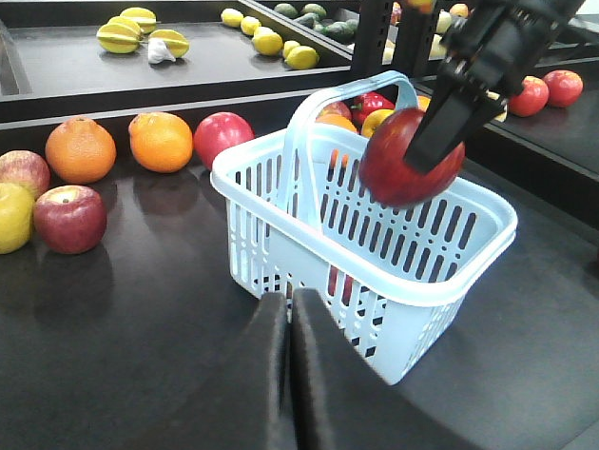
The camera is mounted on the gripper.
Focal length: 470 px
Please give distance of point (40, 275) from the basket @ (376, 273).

Estimated: 39.1 centimetres.

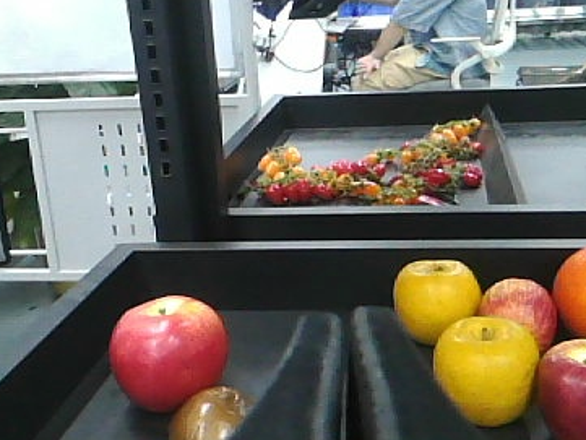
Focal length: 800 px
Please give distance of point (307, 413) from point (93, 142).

Estimated: 196.8 centimetres.

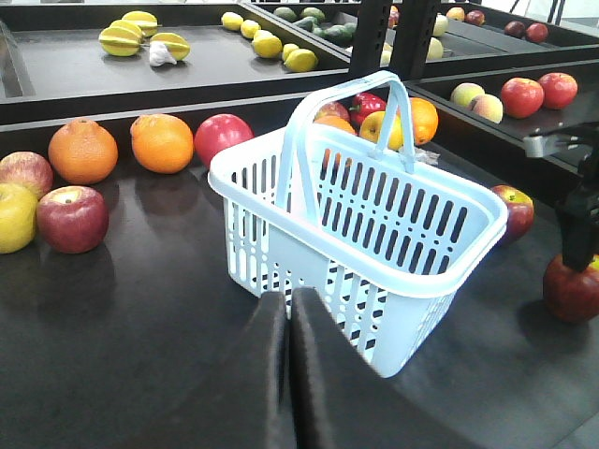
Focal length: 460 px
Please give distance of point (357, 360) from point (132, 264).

Estimated: 52.3 centimetres.

